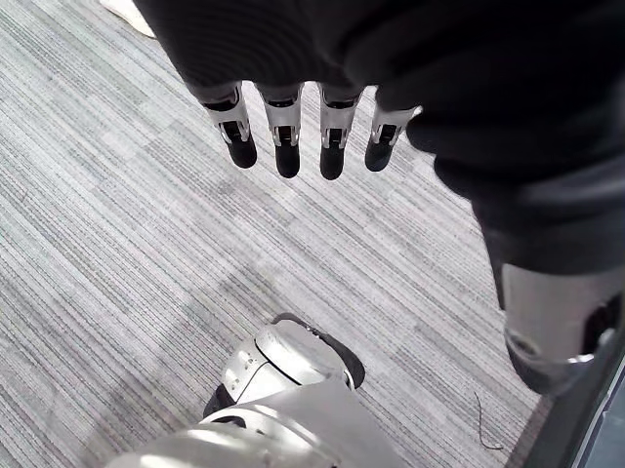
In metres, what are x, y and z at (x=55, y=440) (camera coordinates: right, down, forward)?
(-0.436, 0.324, 0.479)

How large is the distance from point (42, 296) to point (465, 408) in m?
0.81

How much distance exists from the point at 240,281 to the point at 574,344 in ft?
1.84

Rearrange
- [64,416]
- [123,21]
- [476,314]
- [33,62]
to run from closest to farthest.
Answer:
[64,416]
[476,314]
[33,62]
[123,21]

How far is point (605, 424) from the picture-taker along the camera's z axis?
462mm

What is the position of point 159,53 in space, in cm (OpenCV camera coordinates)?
(-39.0, -45.5, 71.8)

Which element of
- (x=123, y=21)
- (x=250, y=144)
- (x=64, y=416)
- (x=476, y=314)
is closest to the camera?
(x=250, y=144)

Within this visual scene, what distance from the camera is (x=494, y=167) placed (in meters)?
0.06

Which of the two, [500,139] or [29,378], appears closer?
[500,139]

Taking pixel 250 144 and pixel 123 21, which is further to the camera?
pixel 123 21

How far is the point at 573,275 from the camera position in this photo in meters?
0.07

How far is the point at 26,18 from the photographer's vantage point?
71.1 centimetres

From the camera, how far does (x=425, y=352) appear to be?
0.59m

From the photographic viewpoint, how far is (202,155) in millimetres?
657

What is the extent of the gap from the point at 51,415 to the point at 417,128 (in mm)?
704

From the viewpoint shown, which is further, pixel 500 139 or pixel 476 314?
pixel 476 314

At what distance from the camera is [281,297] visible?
59.0cm

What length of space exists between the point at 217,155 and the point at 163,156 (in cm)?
11.2

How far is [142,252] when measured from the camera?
586mm

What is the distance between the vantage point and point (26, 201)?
1.935 feet

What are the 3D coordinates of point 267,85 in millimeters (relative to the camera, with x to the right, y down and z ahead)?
(-17, -48, 91)

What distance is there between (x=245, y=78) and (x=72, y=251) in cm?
66.9

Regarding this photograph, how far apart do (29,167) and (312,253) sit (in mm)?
610
